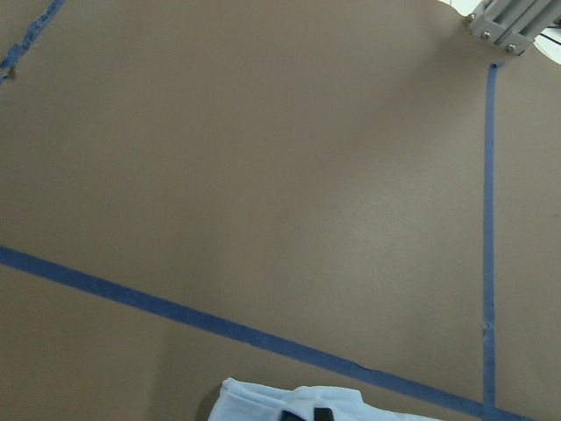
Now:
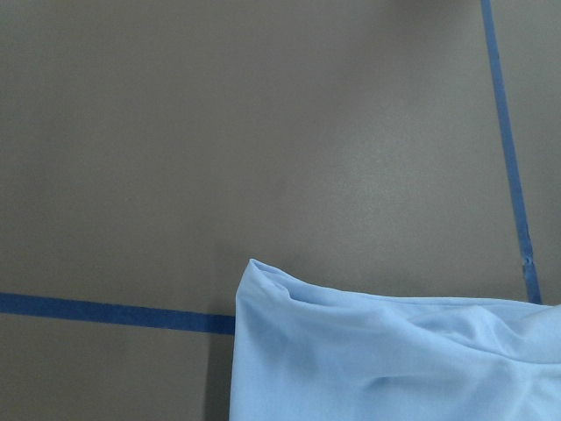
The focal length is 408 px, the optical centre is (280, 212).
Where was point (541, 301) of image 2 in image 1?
[494, 363]
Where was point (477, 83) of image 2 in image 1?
[470, 163]
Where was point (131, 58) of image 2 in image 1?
[180, 85]
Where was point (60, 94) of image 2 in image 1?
[116, 103]
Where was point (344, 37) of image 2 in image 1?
[363, 102]
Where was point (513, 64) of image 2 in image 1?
[505, 152]
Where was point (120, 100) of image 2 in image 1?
[164, 118]
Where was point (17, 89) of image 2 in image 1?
[82, 92]
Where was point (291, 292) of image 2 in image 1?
moved
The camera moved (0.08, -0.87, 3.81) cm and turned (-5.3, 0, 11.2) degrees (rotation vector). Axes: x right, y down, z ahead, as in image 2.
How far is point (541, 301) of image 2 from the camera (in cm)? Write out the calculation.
Match in image 1: (494, 363)
Lens distortion: small
With the camera's turn undone = (494, 363) rotated by (5.3, 0, -11.2) degrees = (510, 279)
Shift in x = 510 - 541 = -31 px
Pixels from centre = 510 - 280 = 230 px
Depth = (focal length * move right - pixels from centre * move ahead) / shift = (408 * 0.08 - 230 * 3.81) / (-31) = (32.64 - 876.3) / (-31) = -843.66 / (-31) = 27.2 cm
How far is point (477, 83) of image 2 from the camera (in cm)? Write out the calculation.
Match in image 1: (470, 163)
Lens distortion: small
With the camera's turn undone = (470, 163) rotated by (5.3, 0, -11.2) degrees = (457, 87)
Shift in x = 457 - 477 = -20 px
Pixels from centre = 457 - 280 = 177 px
Depth = (focal length * move right - pixels from centre * move ahead) / shift = (408 * 0.08 - 177 * 3.81) / (-20) = (32.64 - 674.37) / (-20) = -641.73 / (-20) = 32.1 cm
